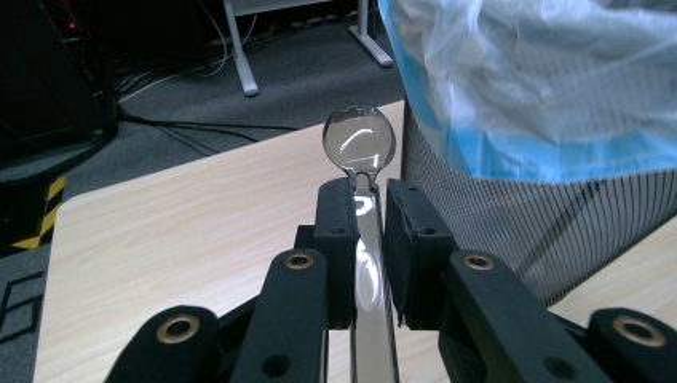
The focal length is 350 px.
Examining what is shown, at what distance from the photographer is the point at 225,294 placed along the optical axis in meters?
0.353

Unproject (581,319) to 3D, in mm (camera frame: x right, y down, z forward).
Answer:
(232, 122, 328)

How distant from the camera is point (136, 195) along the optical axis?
44.7cm

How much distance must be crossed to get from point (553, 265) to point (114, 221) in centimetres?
46.1

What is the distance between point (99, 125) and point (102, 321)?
4.804ft

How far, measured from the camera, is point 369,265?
0.091 m

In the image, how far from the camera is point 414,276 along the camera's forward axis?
7.8 centimetres

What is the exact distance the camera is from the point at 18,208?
127.8 centimetres

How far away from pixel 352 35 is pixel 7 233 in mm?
1909

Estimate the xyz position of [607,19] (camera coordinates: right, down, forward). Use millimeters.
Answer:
(93, -59, 119)

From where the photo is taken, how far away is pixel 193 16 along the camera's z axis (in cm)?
155.4

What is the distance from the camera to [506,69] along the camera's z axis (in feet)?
0.467

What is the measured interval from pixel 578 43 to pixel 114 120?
5.834 feet

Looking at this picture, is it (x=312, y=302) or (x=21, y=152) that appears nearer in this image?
(x=312, y=302)

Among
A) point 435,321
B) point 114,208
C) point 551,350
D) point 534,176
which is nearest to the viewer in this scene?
point 551,350

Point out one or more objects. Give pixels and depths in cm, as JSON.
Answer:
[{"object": "bin", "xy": [561, 216], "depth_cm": 20.1}]

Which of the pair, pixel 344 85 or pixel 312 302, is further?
pixel 344 85

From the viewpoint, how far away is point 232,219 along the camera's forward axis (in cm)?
41.8
